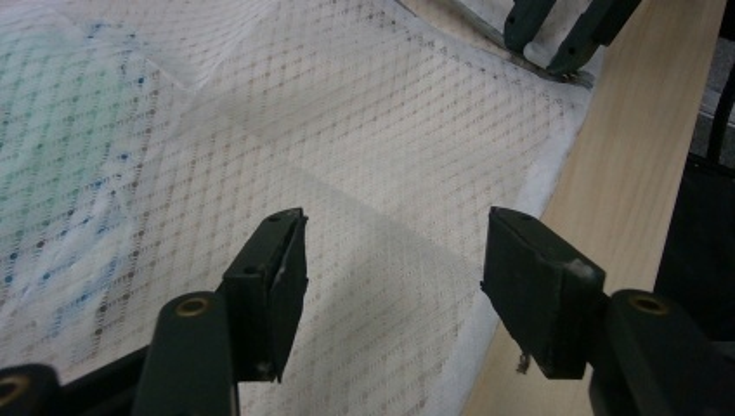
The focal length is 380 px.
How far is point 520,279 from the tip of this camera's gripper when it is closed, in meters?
0.040

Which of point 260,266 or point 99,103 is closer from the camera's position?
point 260,266

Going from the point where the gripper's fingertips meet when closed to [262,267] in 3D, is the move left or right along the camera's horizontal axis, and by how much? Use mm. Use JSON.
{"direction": "left", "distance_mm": 30}

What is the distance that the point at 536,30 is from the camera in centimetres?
18.2

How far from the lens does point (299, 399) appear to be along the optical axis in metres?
0.127

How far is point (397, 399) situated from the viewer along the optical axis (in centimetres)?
12.8

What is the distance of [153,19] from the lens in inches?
7.45

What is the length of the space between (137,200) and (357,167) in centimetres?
9.2

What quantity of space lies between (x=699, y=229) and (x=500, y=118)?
0.139 m

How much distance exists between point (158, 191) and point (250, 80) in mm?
66

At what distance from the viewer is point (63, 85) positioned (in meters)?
0.169

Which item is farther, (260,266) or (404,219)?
(404,219)

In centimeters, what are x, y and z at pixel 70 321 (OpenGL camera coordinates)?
(-10.9, -4.2, -13.7)

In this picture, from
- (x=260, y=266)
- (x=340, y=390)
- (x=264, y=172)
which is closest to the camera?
(x=260, y=266)

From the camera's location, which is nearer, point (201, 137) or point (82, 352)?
point (82, 352)

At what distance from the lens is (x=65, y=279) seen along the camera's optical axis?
142 millimetres

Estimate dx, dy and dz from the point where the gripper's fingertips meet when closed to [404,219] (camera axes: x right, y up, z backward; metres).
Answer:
(0.005, 0.002, -0.042)

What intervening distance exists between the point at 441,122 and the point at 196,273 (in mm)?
123

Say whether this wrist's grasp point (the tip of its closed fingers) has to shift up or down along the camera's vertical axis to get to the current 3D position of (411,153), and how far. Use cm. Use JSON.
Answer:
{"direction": "up", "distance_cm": 3.1}

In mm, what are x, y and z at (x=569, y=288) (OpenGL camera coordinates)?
(37, -15, -68)

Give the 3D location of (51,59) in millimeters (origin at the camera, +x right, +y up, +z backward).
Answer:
(-147, 69, -174)

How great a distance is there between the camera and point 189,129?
0.548 ft

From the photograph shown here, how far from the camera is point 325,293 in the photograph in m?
0.141

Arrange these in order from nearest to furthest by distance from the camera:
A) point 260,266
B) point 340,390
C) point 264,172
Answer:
point 260,266 < point 340,390 < point 264,172

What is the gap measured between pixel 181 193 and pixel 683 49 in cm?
26.2

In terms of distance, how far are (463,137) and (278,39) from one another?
4.13 inches

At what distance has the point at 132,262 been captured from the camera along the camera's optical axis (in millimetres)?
145
